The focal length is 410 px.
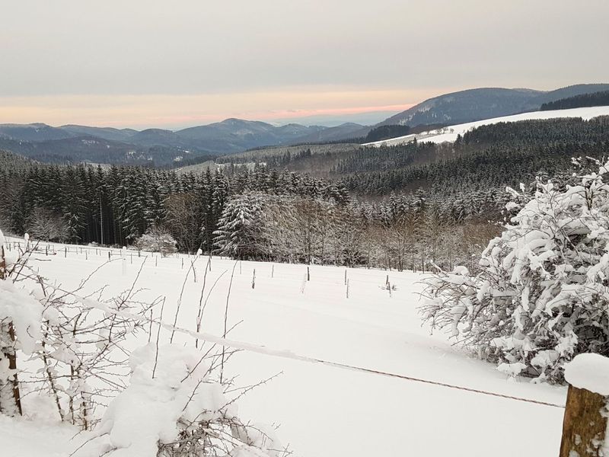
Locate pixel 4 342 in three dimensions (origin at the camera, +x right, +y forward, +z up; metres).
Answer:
(-1.92, 2.61, -0.73)

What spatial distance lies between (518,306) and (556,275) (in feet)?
2.08

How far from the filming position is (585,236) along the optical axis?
5668 mm

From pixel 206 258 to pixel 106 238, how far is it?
32.8 metres

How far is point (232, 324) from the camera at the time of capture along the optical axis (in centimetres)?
699

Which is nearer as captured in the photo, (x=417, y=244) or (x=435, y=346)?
(x=435, y=346)

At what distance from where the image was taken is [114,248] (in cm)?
4275

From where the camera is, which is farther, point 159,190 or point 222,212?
point 159,190

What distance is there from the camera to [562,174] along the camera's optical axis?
26.0 ft

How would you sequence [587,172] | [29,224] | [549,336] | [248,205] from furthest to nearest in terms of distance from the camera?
[29,224]
[248,205]
[587,172]
[549,336]

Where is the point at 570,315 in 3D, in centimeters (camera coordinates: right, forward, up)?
(349, 534, -114)

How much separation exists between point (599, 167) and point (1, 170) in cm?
8753

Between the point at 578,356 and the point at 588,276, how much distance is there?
4499 mm

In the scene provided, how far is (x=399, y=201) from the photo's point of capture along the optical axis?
65625mm

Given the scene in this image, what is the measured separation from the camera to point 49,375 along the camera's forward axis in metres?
2.78

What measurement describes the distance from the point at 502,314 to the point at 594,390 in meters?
5.40

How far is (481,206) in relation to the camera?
62.8 meters

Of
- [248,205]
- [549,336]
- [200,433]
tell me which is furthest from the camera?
[248,205]

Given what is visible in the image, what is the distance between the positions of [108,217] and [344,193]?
33.2m

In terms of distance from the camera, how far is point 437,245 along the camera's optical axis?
43906 mm

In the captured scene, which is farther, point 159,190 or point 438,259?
point 159,190

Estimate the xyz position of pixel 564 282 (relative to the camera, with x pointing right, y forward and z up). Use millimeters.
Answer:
(3399, 5316, -702)

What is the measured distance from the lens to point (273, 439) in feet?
7.29
